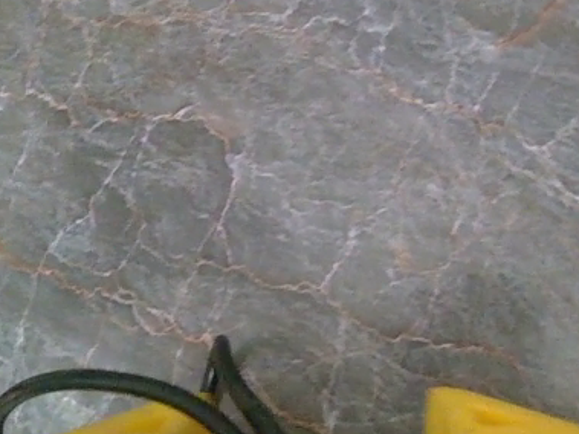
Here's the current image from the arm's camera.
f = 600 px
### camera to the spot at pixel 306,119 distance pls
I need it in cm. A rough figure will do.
11 centimetres

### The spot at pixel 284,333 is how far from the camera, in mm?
105 millimetres

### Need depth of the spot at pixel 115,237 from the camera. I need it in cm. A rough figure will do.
12 centimetres

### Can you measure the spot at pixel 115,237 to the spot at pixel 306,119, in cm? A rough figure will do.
4 centimetres

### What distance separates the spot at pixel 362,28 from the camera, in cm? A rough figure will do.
11 centimetres

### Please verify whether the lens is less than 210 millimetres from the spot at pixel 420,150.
Yes

